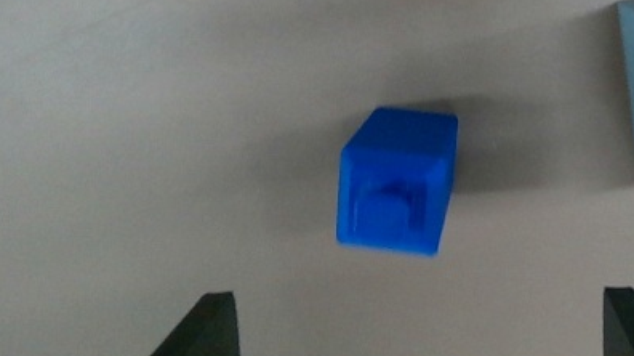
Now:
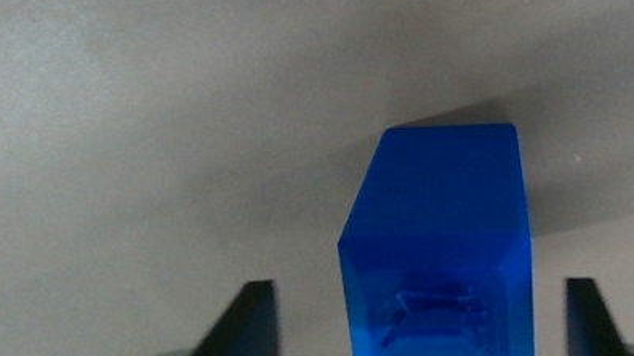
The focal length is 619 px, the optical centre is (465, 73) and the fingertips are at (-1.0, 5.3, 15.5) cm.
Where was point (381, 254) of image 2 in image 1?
[364, 159]
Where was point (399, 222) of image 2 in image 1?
[378, 146]
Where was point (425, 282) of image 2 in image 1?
[384, 178]
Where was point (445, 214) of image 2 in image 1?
[403, 146]
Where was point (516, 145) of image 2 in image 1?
[456, 126]
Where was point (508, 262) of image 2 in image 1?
[431, 174]
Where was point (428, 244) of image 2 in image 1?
[391, 157]
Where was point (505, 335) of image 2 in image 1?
[422, 217]
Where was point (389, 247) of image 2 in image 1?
[371, 155]
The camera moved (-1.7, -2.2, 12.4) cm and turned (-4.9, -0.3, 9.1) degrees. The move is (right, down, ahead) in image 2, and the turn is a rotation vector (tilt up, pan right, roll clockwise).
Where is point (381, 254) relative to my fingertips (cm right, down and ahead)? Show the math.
Match in image 1: (364, 159)
Lens distortion: small
Corrected for the turn = (364, 159) rotated by (4.9, 0.3, -9.1) degrees = (379, 120)
Shift in y = 120 - 254 = -134 px
Pixels from centre = 120 - 73 = 47 px
Depth = (focal length · move down - pixels from centre · move ahead) / shift = (619 · (-2.2) - 47 · 12.4) / (-134) = (-1361.8 - 582.8) / (-134) = -1944.6 / (-134) = 14.5 cm
Right of the camera = (x - centre x) · depth / focal length = (381 - 465) · 14.5 / 619 = -2.0 cm
Down from the camera = (y - centre y) · depth / focal length = (254 - 73) · 14.5 / 619 = 4.2 cm
Offset = (right, down, depth) - fingertips = (-2.0, 4.2, 14.5) - (-1.0, 5.3, 15.5) = (-1.0, -1.1, -1.0) cm
Would closing now pinch that exact spot? maybe
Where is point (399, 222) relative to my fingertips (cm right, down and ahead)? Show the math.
Match in image 1: (378, 146)
Lens distortion: small
Corrected for the turn = (378, 146) rotated by (4.9, 0.3, -9.1) degrees = (390, 105)
Shift in y = 105 - 222 = -117 px
Pixels from centre = 105 - 73 = 32 px
Depth = (focal length · move down - pixels from centre · move ahead) / shift = (619 · (-2.2) - 32 · 12.4) / (-117) = (-1361.8 - 396.8) / (-117) = -1758.6 / (-117) = 15.0 cm
Right of the camera = (x - centre x) · depth / focal length = (399 - 465) · 15.0 / 619 = -1.6 cm
Down from the camera = (y - centre y) · depth / focal length = (222 - 73) · 15.0 / 619 = 3.6 cm
Offset = (right, down, depth) - fingertips = (-1.6, 3.6, 15.0) - (-1.0, 5.3, 15.5) = (-0.6, -1.7, -0.5) cm
Would closing now pinch that exact spot? maybe
